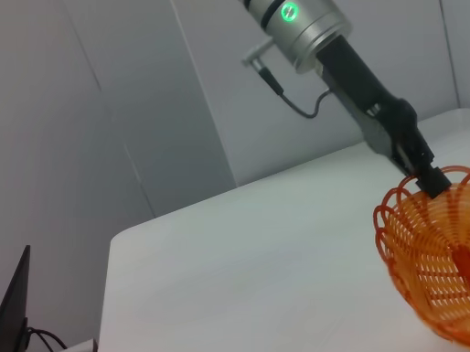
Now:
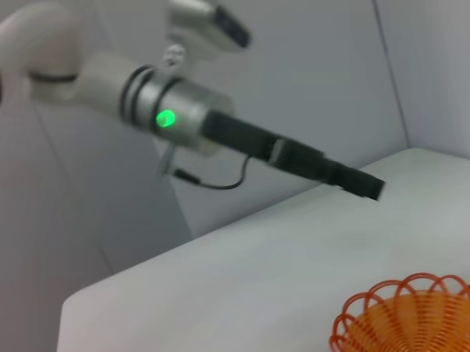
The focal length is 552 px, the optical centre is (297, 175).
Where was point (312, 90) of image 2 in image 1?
[363, 43]
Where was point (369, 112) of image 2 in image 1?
[421, 68]
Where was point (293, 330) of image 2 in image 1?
[335, 277]
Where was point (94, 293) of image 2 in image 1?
[141, 233]
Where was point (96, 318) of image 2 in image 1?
[143, 255]
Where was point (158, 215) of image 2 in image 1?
[202, 164]
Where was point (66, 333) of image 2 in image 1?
[115, 267]
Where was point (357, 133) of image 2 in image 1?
[407, 89]
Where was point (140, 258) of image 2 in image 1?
[183, 204]
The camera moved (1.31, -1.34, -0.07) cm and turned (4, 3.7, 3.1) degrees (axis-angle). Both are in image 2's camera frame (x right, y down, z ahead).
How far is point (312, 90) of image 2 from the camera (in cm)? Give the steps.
In image 1: (363, 43)
Lens distortion: small
Corrected for the turn = (363, 43) rotated by (-4, -3.7, -3.1) degrees = (320, 81)
Parallax in y = 81 − 90 = -9 px, too small to triangulate
Depth ≈ 89.4 cm
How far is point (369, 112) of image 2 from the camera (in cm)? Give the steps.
In image 1: (421, 68)
Lens distortion: small
Corrected for the turn = (421, 68) rotated by (-4, -3.7, -3.1) degrees = (378, 103)
Parallax in x = 378 − 369 = 9 px, too small to triangulate
Depth ≈ 93.2 cm
